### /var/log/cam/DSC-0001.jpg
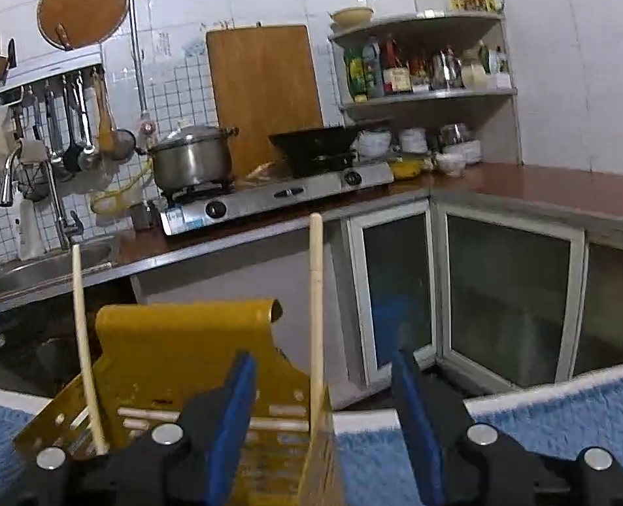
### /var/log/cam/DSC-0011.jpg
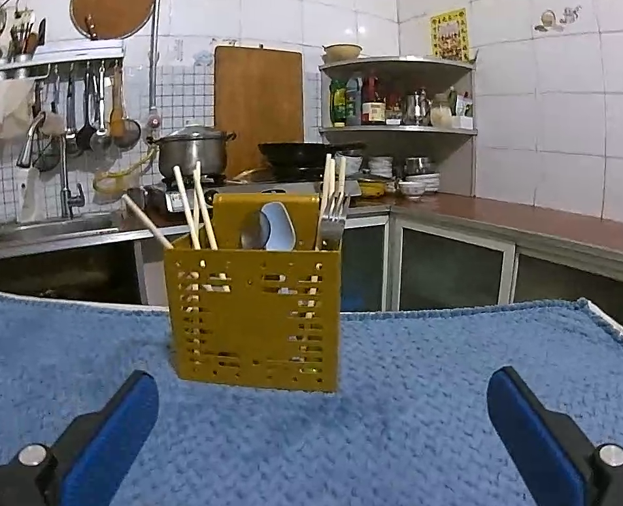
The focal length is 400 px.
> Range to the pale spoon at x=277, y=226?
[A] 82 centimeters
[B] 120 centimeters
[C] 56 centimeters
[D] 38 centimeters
[D] 38 centimeters
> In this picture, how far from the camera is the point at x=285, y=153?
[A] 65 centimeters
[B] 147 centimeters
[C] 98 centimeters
[B] 147 centimeters
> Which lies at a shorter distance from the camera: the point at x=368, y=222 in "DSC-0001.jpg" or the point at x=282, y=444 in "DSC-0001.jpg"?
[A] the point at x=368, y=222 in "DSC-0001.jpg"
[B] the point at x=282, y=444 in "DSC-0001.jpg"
[B] the point at x=282, y=444 in "DSC-0001.jpg"
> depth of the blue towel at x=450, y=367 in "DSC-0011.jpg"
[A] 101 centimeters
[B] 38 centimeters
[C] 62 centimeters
[B] 38 centimeters
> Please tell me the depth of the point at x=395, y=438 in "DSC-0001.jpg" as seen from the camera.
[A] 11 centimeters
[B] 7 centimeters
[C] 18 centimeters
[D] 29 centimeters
[D] 29 centimeters
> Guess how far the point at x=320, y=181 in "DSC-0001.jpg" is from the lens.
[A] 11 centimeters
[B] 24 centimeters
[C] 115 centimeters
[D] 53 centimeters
[C] 115 centimeters
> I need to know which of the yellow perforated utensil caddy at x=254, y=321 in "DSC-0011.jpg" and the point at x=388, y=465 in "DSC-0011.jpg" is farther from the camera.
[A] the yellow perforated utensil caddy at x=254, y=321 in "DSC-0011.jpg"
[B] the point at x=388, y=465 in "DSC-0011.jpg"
[A] the yellow perforated utensil caddy at x=254, y=321 in "DSC-0011.jpg"
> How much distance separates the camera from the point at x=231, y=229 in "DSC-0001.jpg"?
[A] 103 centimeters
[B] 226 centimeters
[A] 103 centimeters
